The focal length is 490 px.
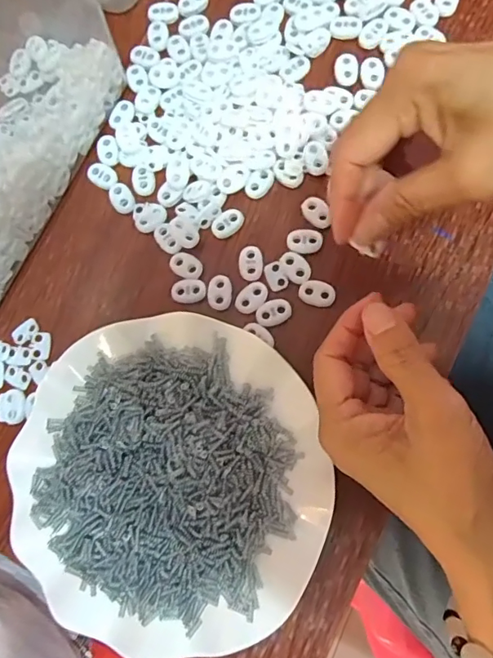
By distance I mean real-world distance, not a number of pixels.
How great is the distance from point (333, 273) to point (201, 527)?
0.567 feet

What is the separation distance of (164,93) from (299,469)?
0.270 m

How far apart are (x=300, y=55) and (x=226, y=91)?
0.189ft

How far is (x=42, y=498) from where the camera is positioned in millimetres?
292

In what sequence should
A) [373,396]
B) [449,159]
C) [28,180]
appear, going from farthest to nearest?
[28,180]
[373,396]
[449,159]

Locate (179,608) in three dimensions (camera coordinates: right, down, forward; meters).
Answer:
(-0.037, 0.155, 0.271)

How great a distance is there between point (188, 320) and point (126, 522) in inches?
4.84

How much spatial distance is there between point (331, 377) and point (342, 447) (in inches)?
1.35

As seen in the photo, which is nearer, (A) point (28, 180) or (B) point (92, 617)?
(B) point (92, 617)

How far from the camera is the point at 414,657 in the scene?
0.453m

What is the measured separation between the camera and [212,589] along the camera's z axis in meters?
0.273

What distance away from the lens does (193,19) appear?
35.6 cm

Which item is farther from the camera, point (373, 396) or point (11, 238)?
point (11, 238)

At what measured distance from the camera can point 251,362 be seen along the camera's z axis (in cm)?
29.2

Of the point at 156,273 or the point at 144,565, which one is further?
the point at 156,273

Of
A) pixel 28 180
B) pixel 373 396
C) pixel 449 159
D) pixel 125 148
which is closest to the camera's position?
pixel 449 159

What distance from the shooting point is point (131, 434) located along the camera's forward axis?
292 millimetres

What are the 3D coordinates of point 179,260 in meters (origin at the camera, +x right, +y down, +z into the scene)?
(-0.045, -0.045, 0.325)

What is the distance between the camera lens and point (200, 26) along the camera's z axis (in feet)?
1.160

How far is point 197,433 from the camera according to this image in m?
0.287

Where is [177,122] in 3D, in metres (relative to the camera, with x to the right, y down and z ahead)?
(-0.048, -0.143, 0.339)

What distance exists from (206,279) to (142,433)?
0.346 ft

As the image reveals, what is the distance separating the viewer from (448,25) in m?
0.334
